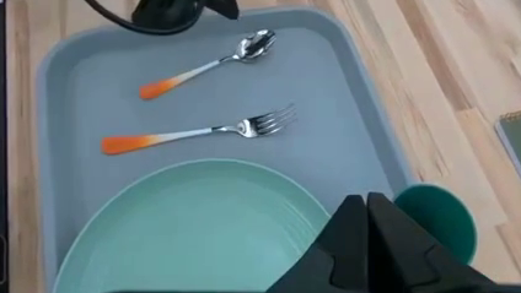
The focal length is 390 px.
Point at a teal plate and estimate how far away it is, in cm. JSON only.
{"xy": [208, 228], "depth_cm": 38.8}
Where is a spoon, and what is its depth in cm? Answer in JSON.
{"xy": [254, 45], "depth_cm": 51.2}
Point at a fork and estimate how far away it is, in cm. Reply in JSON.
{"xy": [264, 124], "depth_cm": 46.3}
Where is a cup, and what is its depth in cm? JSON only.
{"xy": [436, 210], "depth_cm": 35.5}
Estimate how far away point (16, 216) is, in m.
0.376
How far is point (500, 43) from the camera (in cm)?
59.1
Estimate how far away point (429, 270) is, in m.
0.063
